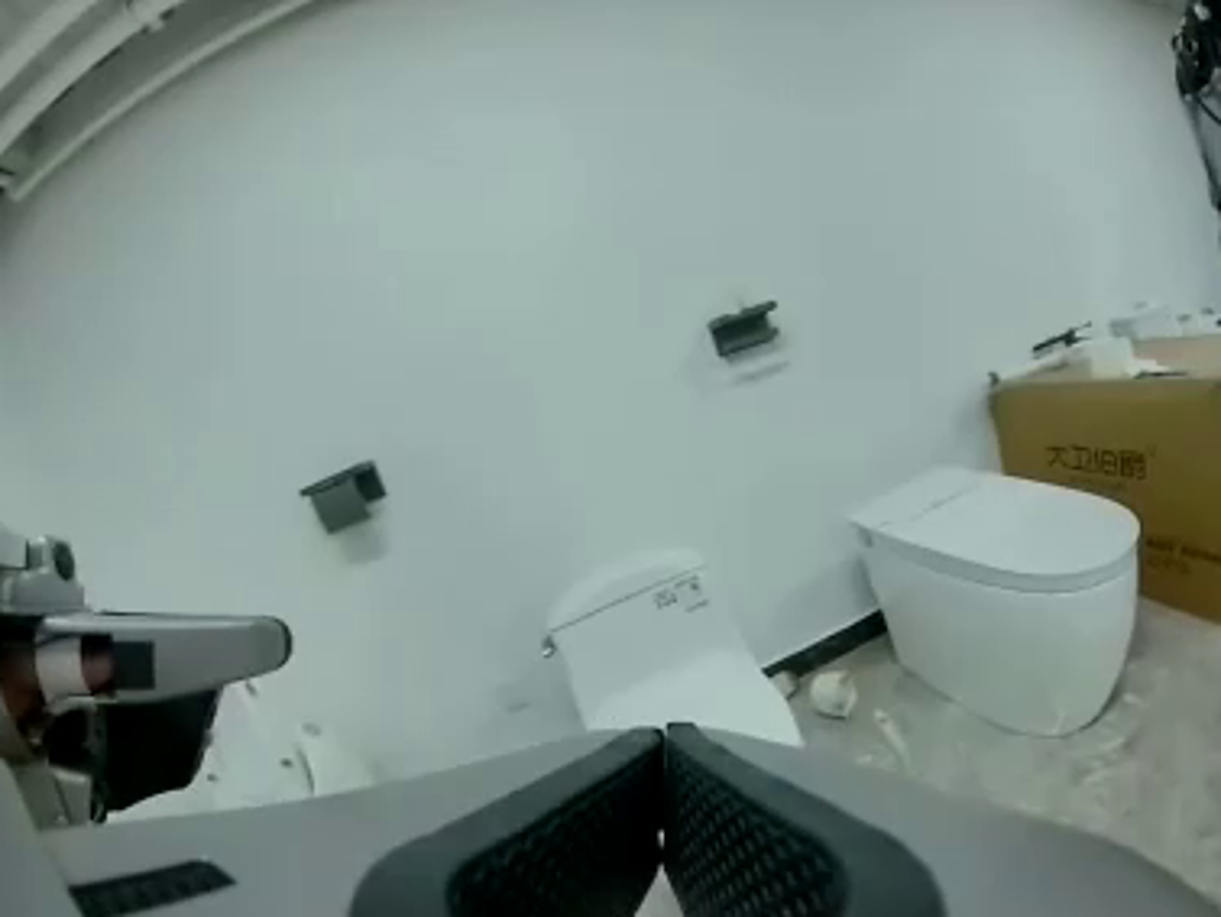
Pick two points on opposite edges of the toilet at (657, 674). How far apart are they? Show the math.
Actual size: about 38.5 cm
Endpoints: (578, 707), (742, 639)
Apparent size = sqrt((742 - 578)^2 + (707 - 639)^2) = 178 px
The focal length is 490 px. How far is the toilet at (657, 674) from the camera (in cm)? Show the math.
Distance from the camera = focal length * actual size / apparent size = 490 * 38.5 / 178 = 106.0 cm
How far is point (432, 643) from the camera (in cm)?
125.8
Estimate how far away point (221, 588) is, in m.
1.115
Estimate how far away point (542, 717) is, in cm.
134.9
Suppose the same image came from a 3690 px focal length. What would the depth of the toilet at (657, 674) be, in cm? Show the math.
Distance from the camera = focal length * actual size / apparent size = 3690 * 38.5 / 178 = 798.1 cm
